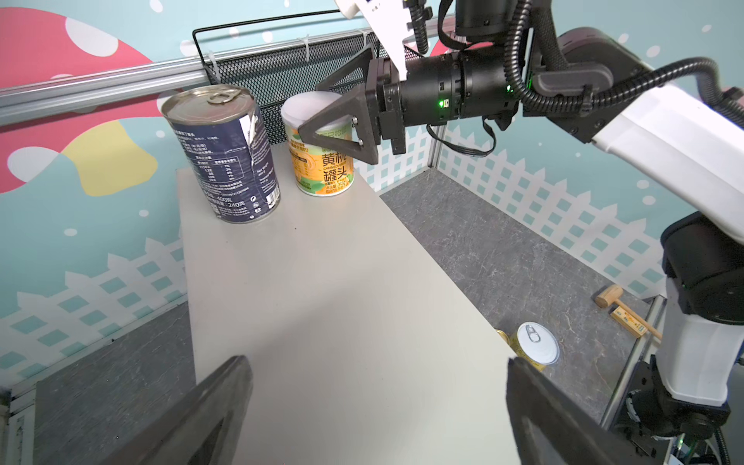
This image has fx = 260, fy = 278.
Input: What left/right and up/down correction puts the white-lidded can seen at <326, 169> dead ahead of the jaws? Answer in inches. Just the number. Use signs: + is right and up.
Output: [-2.1, +0.4]
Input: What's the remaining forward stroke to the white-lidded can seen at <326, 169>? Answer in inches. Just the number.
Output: 8.8
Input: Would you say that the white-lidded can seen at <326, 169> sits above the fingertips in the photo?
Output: yes
